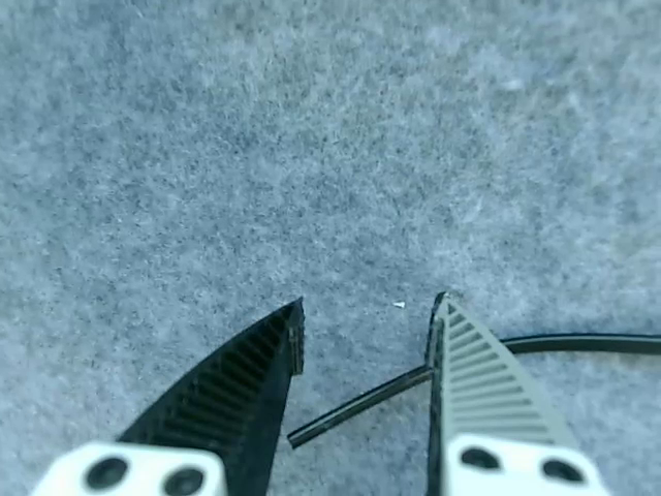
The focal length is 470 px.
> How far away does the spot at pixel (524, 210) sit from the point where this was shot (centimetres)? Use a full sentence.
The spot at pixel (524, 210) has a depth from the camera of 14.1 cm.
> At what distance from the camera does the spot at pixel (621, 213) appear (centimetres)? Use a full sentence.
The spot at pixel (621, 213) lies at roughly 13.4 cm from the camera.
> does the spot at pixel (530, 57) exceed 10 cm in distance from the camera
yes
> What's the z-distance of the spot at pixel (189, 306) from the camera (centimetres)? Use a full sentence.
The z-distance from the camera to the spot at pixel (189, 306) is 17.6 cm.
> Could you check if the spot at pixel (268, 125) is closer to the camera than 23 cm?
yes
